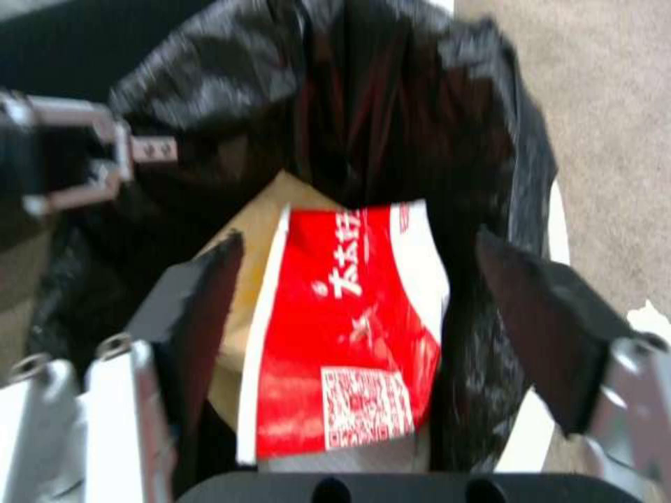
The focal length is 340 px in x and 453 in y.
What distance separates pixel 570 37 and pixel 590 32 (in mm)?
63

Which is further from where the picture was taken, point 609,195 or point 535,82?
point 535,82

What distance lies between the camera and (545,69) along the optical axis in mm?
891

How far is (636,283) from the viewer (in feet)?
1.942

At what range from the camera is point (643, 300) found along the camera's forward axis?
1.895 ft

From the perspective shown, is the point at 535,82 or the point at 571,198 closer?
the point at 571,198

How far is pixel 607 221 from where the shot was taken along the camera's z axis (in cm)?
65.5

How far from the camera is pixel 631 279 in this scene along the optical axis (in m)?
0.596

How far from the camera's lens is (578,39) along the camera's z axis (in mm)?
950

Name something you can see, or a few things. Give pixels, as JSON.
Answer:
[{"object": "red-white snack wrapper", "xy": [350, 321]}]

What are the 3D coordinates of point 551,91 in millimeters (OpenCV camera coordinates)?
(542, -304, 850)

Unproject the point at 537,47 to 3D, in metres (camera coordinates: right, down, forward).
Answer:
(0.562, -0.430, 0.945)

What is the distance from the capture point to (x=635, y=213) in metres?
0.661

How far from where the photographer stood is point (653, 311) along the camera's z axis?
0.565m

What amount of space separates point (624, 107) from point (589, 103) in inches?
2.93

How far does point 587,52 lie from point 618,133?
25.6 centimetres

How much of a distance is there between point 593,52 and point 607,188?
40.6cm
